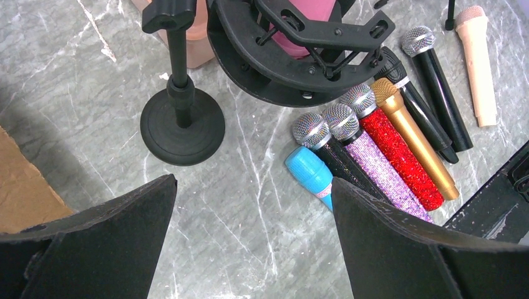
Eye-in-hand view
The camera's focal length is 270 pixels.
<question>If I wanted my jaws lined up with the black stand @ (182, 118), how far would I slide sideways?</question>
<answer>91 millimeters to the left</answer>
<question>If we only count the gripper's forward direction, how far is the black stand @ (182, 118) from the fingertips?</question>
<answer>147 millimeters</answer>
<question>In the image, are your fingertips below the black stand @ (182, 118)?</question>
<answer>yes</answer>
